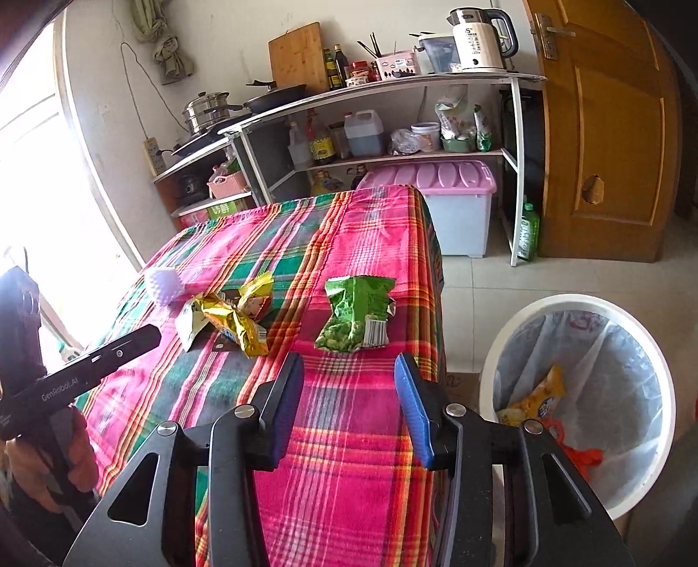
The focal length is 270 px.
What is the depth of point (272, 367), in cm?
21.0
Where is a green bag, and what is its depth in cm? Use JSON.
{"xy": [358, 321], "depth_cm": 19.9}
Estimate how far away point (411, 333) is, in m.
0.204
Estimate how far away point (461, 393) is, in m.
0.441
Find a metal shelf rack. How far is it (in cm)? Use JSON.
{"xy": [429, 155], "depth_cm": 97.0}
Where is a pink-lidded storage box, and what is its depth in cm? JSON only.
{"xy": [441, 210], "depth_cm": 89.5}
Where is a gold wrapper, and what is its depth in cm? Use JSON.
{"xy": [236, 316], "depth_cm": 21.9}
